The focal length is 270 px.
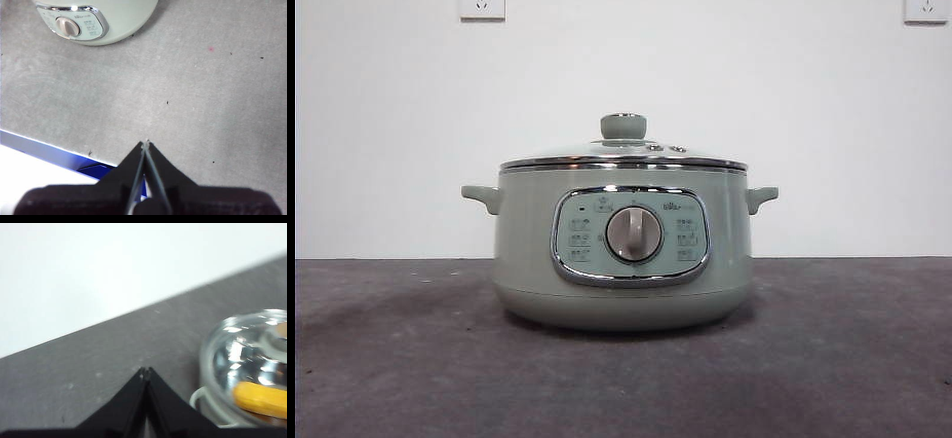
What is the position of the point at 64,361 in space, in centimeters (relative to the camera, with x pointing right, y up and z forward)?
(-19.5, -7.6, 67.8)

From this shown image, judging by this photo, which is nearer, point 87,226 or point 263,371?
point 263,371

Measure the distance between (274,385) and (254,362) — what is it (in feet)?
0.165

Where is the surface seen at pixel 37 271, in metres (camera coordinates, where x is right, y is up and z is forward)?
(-0.250, 0.138, 0.634)

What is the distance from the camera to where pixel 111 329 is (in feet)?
2.462

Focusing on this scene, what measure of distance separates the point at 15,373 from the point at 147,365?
32.8 centimetres

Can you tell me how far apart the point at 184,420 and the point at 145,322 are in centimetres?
66.9

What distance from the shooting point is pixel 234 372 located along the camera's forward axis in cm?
48.8

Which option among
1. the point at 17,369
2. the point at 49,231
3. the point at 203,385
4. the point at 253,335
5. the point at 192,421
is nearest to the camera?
the point at 192,421

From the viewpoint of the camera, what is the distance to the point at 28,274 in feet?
2.068

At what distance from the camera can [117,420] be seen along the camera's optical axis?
0.082m

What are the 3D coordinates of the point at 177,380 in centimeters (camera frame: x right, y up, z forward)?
(7.1, -10.4, 56.9)

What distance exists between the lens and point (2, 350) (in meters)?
0.721

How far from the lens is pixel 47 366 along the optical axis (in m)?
0.671

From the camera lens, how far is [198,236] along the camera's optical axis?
0.740 metres

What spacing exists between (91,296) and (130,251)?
15.9 centimetres

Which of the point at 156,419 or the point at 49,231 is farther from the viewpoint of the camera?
the point at 49,231

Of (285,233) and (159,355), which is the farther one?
(285,233)

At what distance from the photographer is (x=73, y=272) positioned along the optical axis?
668 millimetres

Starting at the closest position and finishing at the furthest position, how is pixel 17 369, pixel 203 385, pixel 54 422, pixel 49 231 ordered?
pixel 203 385, pixel 54 422, pixel 49 231, pixel 17 369

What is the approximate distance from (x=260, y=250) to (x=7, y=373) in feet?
2.669

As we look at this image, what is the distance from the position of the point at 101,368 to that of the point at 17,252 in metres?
0.321

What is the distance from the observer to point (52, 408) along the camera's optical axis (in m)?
0.570
